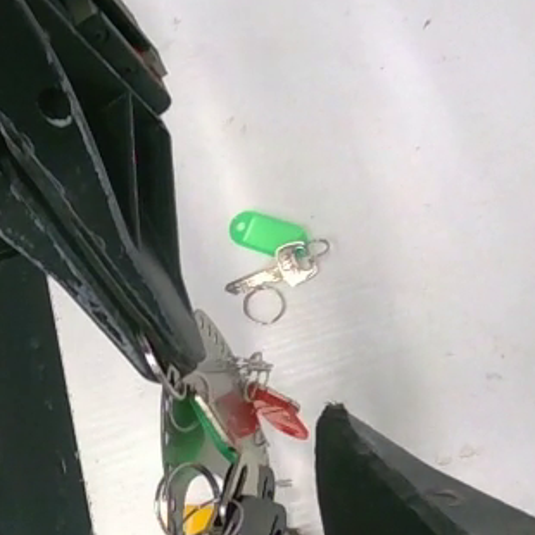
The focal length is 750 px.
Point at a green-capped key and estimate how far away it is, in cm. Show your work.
Position in the image: (263, 233)
Opposite edges: (232, 224), (292, 243)
Size in the image = sqrt((292 - 232)**2 + (243 - 224)**2) = 63 px
True size ~ 3.7 cm
Depth = focal length * true size / size in the image = 750 * 3.7 / 63 = 44.0 cm
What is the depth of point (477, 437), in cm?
37.3
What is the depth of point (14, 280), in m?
0.474
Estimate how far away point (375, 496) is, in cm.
10.6
